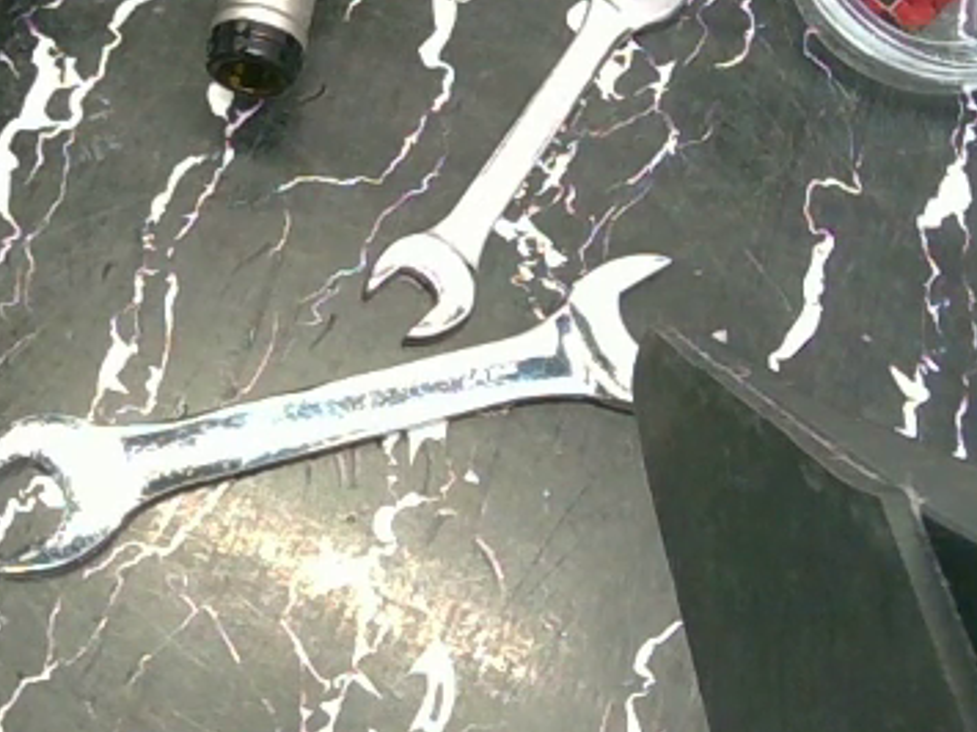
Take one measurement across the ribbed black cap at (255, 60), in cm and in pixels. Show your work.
Real span ≈ 2.6 cm
Opposite edges: (210, 45), (296, 74)
Span in pixels = √((296 − 210)² + (74 − 45)²) = 91 px
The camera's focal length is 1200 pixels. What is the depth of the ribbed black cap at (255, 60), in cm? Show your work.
Depth = focal length × real span / span in pixels = 1200 × 2.6 / 91 = 34.3 cm
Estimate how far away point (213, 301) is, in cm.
36.3
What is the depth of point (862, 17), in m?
0.39
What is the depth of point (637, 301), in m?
0.37
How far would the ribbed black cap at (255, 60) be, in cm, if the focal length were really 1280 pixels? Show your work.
Depth = focal length × real span / span in pixels = 1280 × 2.6 / 91 = 36.6 cm
